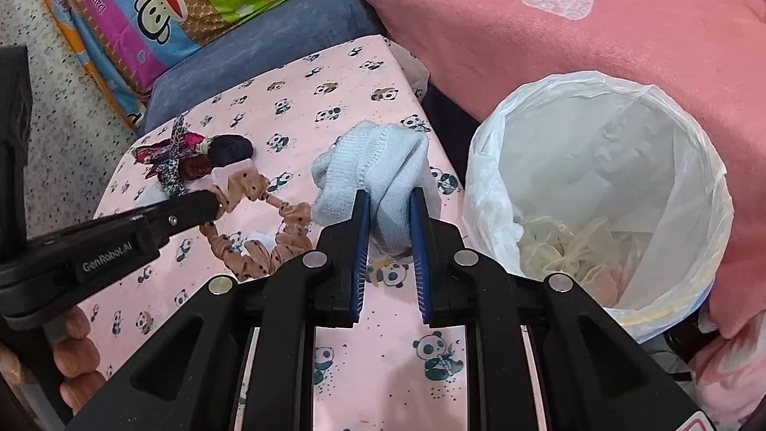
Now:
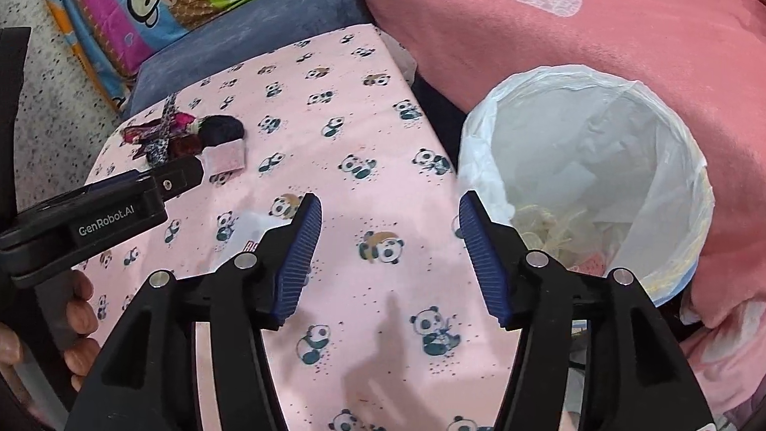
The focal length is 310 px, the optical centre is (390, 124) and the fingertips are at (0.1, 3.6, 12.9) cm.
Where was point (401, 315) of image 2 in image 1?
[404, 339]
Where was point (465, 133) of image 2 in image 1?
[472, 151]
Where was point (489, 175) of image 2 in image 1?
[497, 195]
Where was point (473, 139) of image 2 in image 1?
[480, 157]
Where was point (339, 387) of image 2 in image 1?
[341, 408]
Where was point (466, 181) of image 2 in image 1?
[473, 201]
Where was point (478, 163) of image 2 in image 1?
[485, 182]
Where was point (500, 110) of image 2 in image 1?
[509, 123]
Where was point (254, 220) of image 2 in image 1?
[262, 240]
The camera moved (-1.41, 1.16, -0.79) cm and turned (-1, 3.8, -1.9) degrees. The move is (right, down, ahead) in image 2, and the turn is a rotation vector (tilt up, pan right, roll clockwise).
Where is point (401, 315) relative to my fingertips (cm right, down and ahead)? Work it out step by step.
Same point in image 1: (404, 339)
Lens distortion: significant, but it mostly cancels in the depth
With the camera's turn undone = (404, 339) rotated by (1, -3.8, 1.9) degrees = (376, 331)
Parallax in x = 376 - 401 = -25 px
Pixels from centre = 376 - 390 = -14 px
Depth = (focal length × move right - pixels from centre × move ahead) / parallax = (310 × (-1.41) - (-14) × (-0.79)) / (-25) = (-437.1 - 11.06) / (-25) = -448.16 / (-25) = 17.9 cm
Right of the camera ≈ 0.8 cm
Down from the camera ≈ 12.8 cm
Offset = (right, down, depth) - fingertips = (0.8, 12.8, 17.9) - (0.1, 3.6, 12.9) = (0.7, 9.2, 5.0) cm
Between the fingers? no
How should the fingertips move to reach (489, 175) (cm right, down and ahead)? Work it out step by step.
Same point in image 1: (497, 195)
Lens distortion: too large to triangulate
Depth ≈ 22.5 cm
Right of the camera ≈ 7.6 cm
Down from the camera ≈ 3.9 cm
Offset = (right, down, depth) - fingertips = (7.6, 3.9, 22.5) - (0.1, 3.6, 12.9) = (7.5, 0.3, 9.6) cm
Between the fingers? no
